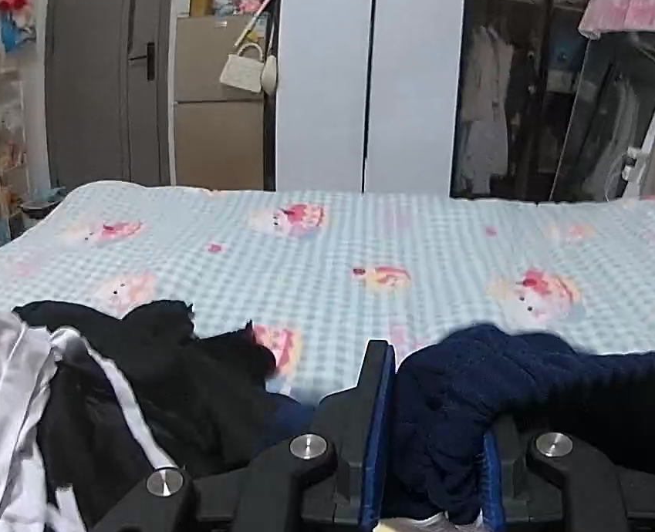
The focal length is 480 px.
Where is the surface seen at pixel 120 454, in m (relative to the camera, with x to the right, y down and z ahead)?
(-0.204, 0.178, 0.400)

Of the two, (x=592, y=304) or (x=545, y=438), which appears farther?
(x=592, y=304)

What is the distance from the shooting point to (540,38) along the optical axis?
181.6 cm

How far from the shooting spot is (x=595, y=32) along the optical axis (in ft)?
5.54

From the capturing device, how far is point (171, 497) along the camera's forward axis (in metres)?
0.07

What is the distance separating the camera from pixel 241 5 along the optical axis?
1.96m

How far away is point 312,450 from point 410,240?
1062 millimetres

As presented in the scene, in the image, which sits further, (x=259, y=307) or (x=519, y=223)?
(x=519, y=223)

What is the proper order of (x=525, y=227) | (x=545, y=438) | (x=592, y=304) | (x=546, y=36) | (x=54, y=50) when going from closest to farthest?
1. (x=545, y=438)
2. (x=592, y=304)
3. (x=525, y=227)
4. (x=546, y=36)
5. (x=54, y=50)

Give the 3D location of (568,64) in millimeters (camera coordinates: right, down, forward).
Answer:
(1077, -932, 1846)

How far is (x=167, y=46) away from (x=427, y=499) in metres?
2.72

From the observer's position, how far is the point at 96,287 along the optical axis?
2.891 feet

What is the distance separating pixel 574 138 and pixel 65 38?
2.91m

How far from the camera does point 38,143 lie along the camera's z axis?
8.002 ft

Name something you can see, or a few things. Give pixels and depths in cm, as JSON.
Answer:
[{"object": "bed", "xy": [437, 253], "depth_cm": 104.5}]

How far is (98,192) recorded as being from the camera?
1348 millimetres

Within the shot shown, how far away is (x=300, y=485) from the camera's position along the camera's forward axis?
74 millimetres

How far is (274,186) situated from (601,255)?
1535mm
